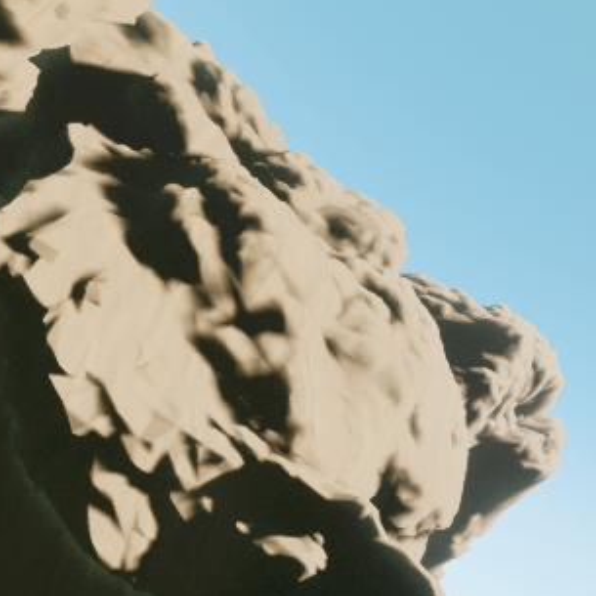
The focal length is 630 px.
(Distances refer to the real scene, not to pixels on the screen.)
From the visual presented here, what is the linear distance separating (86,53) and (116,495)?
30.5 meters

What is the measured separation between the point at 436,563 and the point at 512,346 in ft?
84.5

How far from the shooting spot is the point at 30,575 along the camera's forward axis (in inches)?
731

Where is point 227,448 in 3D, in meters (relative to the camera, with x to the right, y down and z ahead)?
(-2.04, 4.79, 19.87)

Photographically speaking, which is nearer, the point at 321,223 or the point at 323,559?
the point at 323,559

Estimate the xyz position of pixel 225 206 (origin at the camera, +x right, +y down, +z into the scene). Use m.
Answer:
(-3.17, -4.26, 32.18)

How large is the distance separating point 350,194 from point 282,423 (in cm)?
2790

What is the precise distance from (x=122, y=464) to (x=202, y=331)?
7.78 m

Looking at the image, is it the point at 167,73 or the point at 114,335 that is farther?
the point at 167,73

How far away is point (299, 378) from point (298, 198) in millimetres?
19262

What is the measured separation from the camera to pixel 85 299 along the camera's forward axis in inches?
847

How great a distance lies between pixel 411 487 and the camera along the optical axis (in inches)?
1153

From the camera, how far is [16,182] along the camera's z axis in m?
33.9

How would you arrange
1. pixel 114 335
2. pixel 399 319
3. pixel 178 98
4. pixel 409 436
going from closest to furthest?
pixel 114 335
pixel 409 436
pixel 399 319
pixel 178 98

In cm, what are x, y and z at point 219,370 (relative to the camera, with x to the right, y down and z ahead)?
(-271, 285, 2425)

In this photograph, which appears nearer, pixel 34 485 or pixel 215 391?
pixel 34 485

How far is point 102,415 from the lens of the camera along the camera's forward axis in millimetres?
18449

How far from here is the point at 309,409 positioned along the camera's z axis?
2314cm

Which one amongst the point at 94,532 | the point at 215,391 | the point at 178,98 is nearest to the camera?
the point at 94,532

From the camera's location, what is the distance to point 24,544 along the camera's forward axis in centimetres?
1877

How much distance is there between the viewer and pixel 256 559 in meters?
17.7

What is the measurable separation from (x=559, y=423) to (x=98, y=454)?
58379 mm

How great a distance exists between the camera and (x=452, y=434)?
1375 inches
